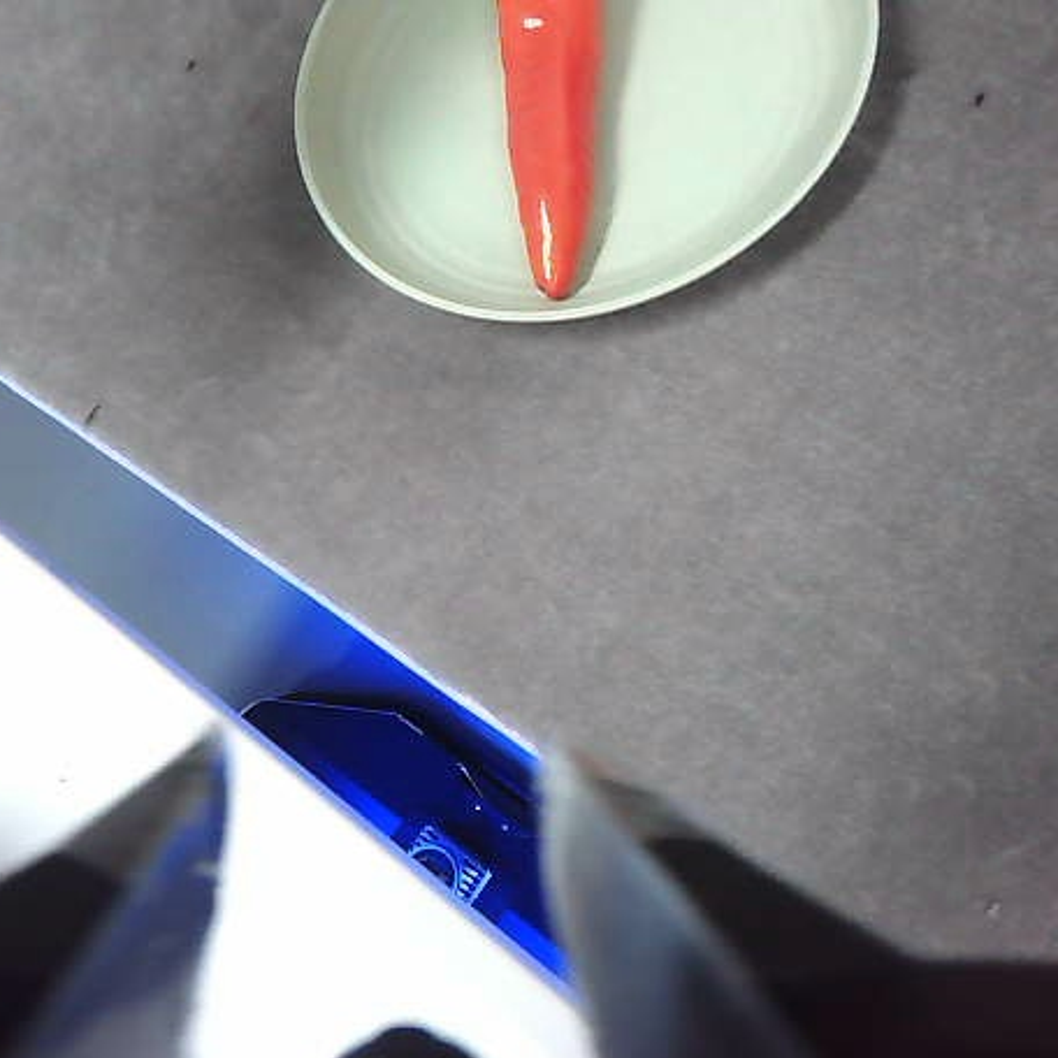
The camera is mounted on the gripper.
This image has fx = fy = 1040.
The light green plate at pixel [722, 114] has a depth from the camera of 36.1cm.
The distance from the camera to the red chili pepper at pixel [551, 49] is 35.3cm.
